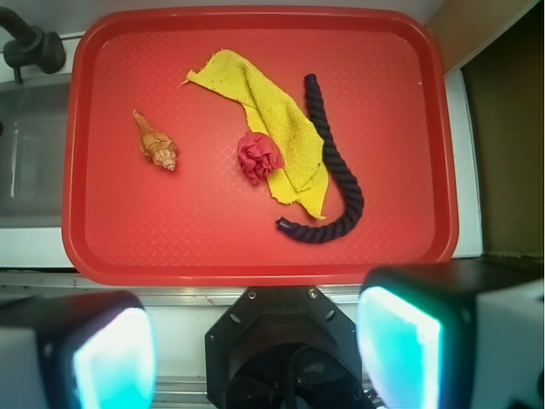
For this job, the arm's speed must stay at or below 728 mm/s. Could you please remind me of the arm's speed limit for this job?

728 mm/s

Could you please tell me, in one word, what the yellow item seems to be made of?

Fabric

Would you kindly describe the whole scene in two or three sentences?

A red tray holds a spiral shell-like object, a yellow cloth, a crumpled red piece and a dark twisted rope-like item. A sink and a dark tap are partly visible on the left. The open gripper, with its brightly glowing fingers, is at the bottom of the view.

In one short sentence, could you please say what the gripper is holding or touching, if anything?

The gripper doesn't appear to be holding or touching anything.

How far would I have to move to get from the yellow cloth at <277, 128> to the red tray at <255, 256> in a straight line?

14.2 cm

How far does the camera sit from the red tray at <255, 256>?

30.4 cm

